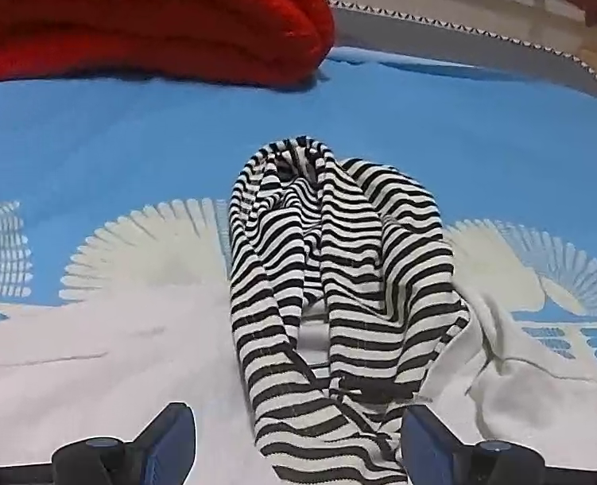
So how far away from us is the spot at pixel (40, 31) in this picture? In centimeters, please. approx. 68.5 centimeters
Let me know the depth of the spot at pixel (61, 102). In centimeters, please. approx. 67.6 centimeters
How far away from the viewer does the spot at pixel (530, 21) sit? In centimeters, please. approx. 128.6 centimeters
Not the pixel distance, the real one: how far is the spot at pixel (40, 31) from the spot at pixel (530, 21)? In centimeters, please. approx. 110.0 centimeters
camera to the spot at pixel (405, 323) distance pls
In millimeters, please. approx. 430 millimeters
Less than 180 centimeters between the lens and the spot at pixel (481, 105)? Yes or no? yes
